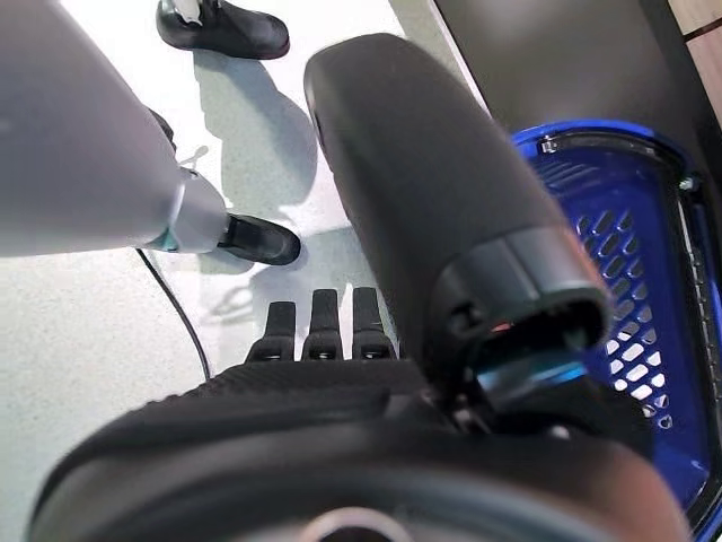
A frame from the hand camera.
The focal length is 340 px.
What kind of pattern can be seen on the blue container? It has rows of small slanted holes cut through it.
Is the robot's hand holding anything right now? No, nothing visible
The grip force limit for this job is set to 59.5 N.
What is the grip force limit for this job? The grip force limit is 59.5 N.
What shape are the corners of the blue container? Rounded
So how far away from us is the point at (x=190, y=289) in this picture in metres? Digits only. 0.558
